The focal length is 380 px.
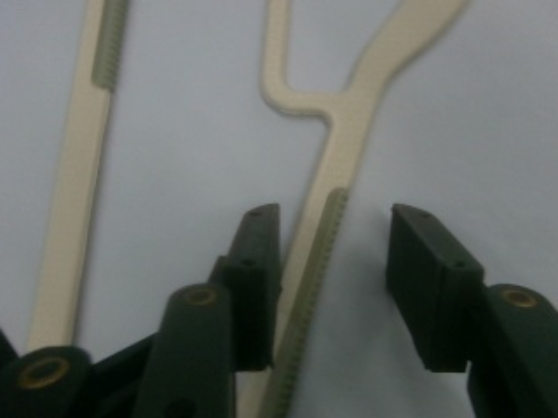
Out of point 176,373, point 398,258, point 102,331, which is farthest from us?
point 102,331

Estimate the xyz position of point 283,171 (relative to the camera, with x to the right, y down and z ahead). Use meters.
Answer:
(0.001, -0.011, 0.112)

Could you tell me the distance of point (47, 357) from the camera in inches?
2.33

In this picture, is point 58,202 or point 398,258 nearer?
point 398,258

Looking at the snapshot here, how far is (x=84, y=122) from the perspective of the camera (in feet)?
0.39

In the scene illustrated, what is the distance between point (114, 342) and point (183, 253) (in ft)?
0.10

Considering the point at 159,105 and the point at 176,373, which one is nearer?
the point at 176,373

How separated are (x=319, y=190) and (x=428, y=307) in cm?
5.0

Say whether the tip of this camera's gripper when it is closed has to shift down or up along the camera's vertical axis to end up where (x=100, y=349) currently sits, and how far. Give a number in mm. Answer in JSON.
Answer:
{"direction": "down", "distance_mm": 28}

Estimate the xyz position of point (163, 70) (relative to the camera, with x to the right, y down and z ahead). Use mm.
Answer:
(-35, -43, 118)

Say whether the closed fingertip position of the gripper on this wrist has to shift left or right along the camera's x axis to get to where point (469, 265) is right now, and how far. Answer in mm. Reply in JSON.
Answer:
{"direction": "right", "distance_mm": 18}

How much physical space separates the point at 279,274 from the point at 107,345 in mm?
52

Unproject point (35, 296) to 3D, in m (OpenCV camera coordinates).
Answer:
(-0.071, 0.026, 0.114)

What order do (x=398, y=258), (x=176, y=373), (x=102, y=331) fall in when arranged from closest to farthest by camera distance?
(x=176, y=373) → (x=398, y=258) → (x=102, y=331)

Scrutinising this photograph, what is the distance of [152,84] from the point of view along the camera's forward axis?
0.12 metres

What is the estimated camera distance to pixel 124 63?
4.70 inches

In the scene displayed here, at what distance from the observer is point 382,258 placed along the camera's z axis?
0.10 m

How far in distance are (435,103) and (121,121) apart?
0.10 metres

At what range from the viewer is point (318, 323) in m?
0.10

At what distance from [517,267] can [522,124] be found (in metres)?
0.04

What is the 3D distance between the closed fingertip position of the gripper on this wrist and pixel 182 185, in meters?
0.05

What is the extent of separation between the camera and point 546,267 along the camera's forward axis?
0.10 metres

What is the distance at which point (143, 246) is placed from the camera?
0.11m

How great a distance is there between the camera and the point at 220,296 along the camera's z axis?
0.07 metres

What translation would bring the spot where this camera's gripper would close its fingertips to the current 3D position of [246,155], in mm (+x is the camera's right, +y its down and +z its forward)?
(-25, -24, 2)

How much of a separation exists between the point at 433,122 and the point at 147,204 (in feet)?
0.29

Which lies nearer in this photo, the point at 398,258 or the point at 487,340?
the point at 487,340
